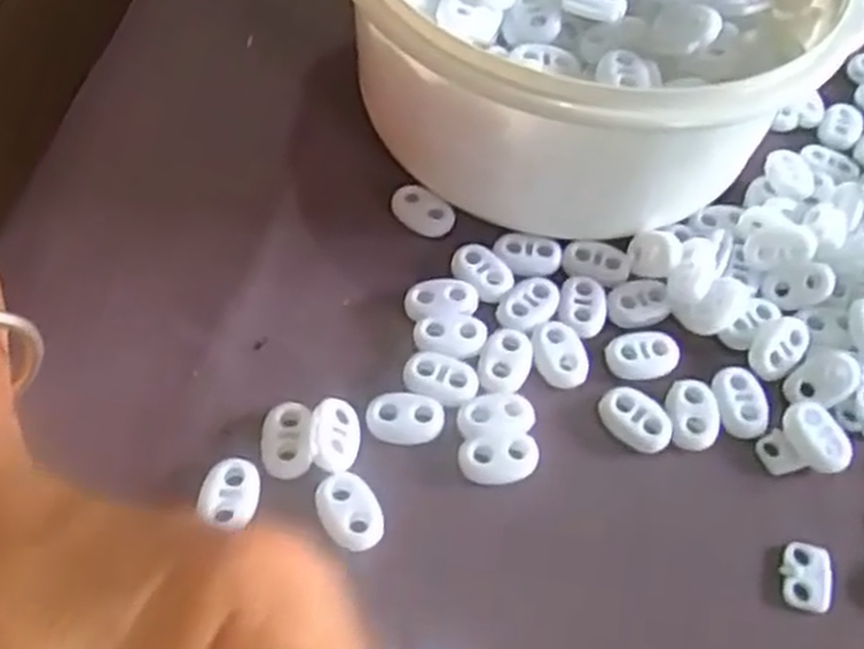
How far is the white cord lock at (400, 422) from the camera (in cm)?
26.2
